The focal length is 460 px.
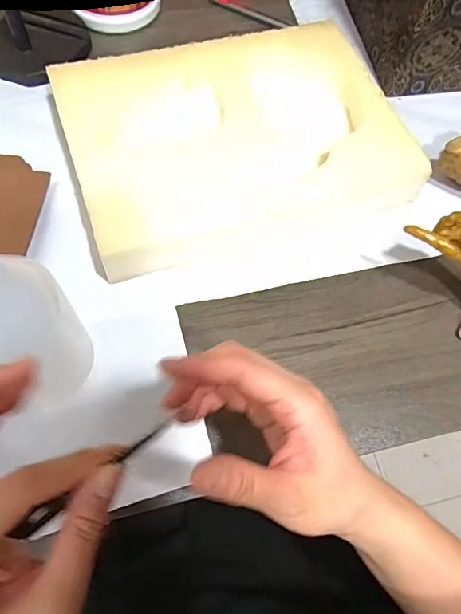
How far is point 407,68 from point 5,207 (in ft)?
1.56

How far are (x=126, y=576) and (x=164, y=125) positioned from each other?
49.5cm

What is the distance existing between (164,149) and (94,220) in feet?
0.38

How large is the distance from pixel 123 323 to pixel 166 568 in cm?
26.4

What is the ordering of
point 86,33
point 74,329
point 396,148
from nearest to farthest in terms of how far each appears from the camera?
point 74,329
point 396,148
point 86,33

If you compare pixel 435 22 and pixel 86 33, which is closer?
pixel 435 22

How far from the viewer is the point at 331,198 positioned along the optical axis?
503 mm

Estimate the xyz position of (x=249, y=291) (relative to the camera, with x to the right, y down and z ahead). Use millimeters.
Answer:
(18, -15, 450)

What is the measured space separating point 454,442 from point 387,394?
82.6 centimetres

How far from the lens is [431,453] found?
1090 mm

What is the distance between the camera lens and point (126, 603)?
48.7 cm

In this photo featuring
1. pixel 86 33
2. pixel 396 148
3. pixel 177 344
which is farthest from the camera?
pixel 86 33

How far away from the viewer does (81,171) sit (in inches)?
18.28

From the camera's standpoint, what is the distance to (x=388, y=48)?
55.3cm

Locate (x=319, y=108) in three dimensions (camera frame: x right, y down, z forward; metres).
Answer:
(0.099, -0.221, 0.513)

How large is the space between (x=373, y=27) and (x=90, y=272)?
47.1cm

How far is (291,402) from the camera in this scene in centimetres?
25.0

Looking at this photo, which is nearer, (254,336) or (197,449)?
(197,449)

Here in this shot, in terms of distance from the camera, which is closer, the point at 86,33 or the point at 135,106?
the point at 135,106

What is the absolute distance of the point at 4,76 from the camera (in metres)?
0.55

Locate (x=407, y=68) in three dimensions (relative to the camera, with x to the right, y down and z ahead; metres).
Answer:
(0.207, -0.279, 0.539)

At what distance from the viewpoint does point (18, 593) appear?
20.4 cm

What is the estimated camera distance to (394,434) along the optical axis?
0.40 meters
